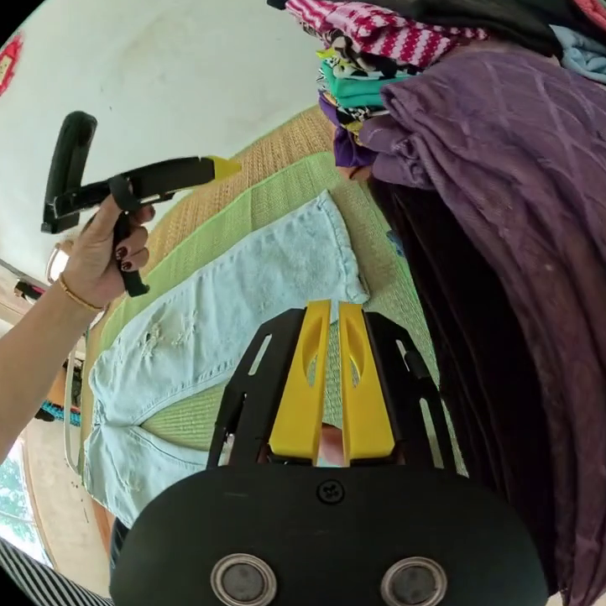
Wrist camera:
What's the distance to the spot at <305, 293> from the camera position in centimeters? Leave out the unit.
27.0

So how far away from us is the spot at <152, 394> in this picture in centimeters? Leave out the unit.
38.5

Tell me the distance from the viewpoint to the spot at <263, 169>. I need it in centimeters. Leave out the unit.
45.3

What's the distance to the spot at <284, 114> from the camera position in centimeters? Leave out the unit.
50.0

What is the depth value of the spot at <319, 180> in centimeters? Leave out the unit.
34.0

